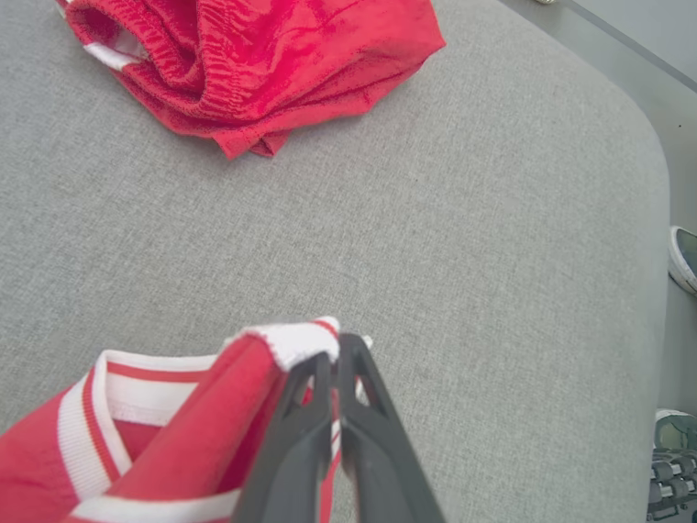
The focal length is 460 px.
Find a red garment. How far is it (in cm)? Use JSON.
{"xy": [259, 49], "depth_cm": 21.7}
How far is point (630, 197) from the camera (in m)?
0.339
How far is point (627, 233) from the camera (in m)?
0.326
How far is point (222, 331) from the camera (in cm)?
20.5
